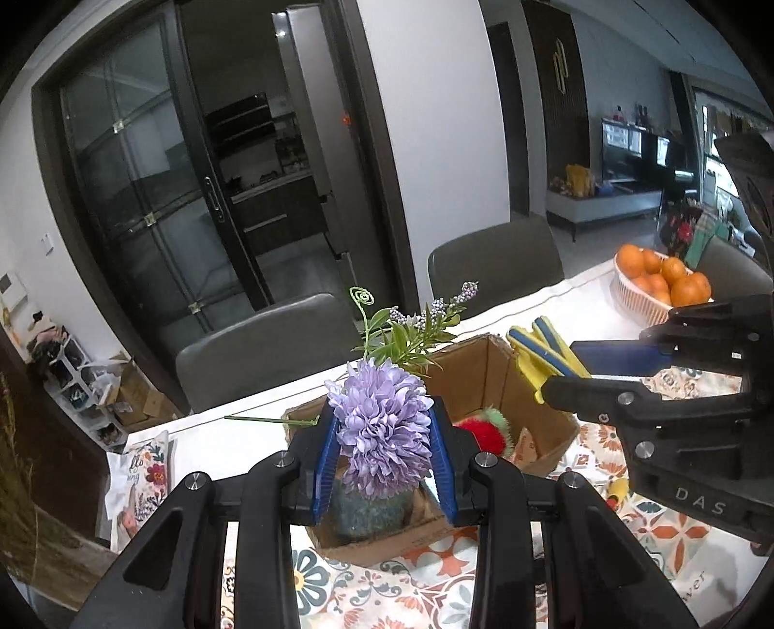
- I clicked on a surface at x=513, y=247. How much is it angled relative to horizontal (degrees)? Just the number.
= 59
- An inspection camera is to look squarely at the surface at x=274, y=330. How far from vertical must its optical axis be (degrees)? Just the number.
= 64
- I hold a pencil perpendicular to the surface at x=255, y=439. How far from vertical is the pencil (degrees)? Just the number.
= 0
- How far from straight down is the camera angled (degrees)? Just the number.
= 54
